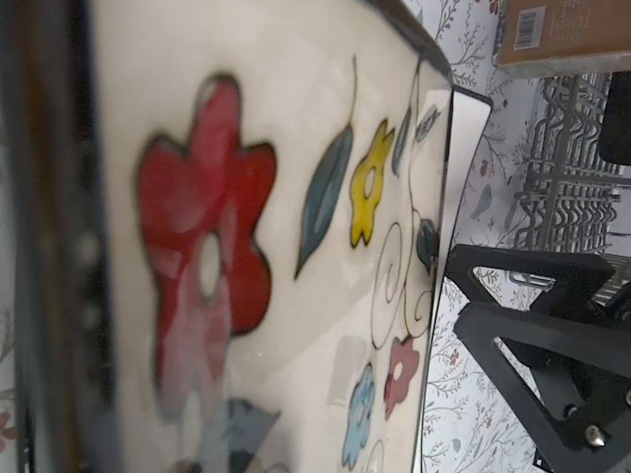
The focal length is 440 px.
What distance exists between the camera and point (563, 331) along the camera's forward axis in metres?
0.188

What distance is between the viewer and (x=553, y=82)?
388 millimetres

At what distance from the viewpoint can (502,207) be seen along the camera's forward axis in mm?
377

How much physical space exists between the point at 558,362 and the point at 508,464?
1.312ft

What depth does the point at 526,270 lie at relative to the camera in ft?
0.820

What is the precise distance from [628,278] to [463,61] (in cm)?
14.5

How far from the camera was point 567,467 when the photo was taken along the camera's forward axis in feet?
0.638

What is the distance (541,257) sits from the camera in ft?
0.822

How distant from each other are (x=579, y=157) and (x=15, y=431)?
0.529 metres

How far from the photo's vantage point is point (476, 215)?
34.4 cm

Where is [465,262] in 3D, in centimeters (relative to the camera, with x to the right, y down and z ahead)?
(8.0, 1.4, 25.5)

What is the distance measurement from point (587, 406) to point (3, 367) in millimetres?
220

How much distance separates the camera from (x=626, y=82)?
48.4 cm

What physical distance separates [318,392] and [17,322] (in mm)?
89

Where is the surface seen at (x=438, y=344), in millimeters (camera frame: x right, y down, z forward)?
(87, 76, 335)

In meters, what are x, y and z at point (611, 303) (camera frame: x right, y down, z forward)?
(0.145, 0.033, 0.240)

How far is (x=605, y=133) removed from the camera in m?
0.503

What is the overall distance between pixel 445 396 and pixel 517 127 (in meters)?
0.207
